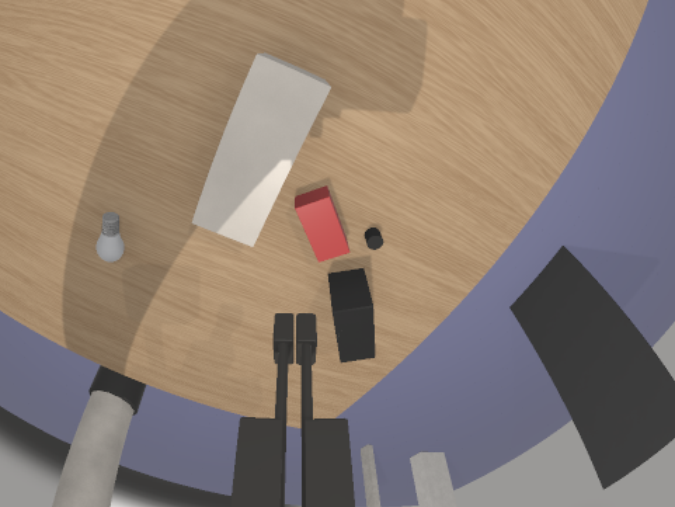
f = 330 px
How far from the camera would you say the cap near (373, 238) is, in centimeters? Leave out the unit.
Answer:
28.6
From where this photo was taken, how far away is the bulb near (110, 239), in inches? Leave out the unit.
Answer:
9.9
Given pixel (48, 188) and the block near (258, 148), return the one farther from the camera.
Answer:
pixel (48, 188)
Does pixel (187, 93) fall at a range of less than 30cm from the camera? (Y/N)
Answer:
Y.
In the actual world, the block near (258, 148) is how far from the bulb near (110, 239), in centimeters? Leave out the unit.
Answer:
17.3
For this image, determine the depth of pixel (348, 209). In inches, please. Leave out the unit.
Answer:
11.2
